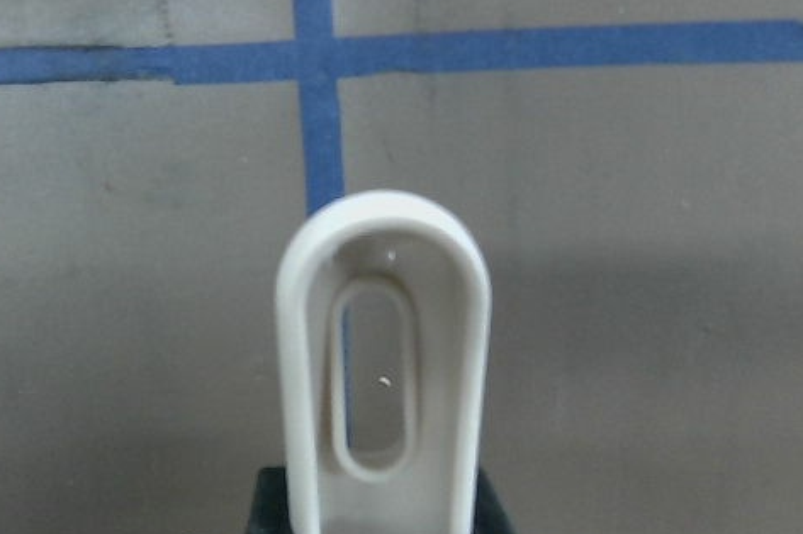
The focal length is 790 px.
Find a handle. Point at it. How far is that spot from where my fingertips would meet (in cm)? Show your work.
Where the fingertips would meet: at (374, 502), depth: about 15.9 cm
Handle: at (381, 528), depth: about 15.4 cm
Ahead = object depth - fingertip depth = 15.4 - 15.9 = -0.5 cm
Right of the fingertips: about 0.1 cm
Down from the fingertips: about 0.4 cm
Distance = sqrt(ahead^2 + right^2 + down^2) = sqrt((-0.5)^2 + 0.1^2 + 0.4^2) = 0.6 cm
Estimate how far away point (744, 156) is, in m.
0.204
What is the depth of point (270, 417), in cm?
22.4
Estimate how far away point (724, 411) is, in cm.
21.7
